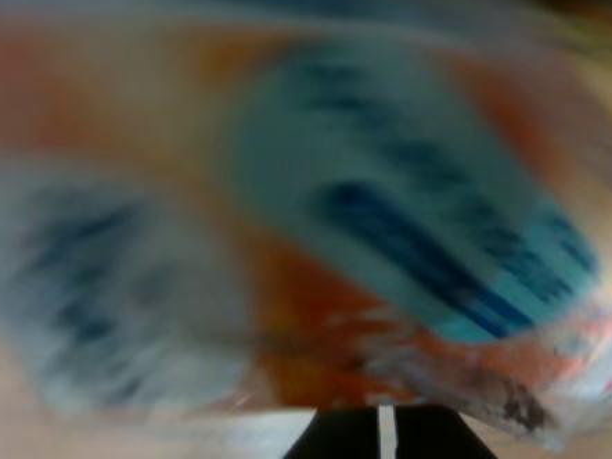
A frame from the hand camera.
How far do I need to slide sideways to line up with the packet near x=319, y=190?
0.01 m left

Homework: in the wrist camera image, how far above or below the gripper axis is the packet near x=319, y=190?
0.04 m up

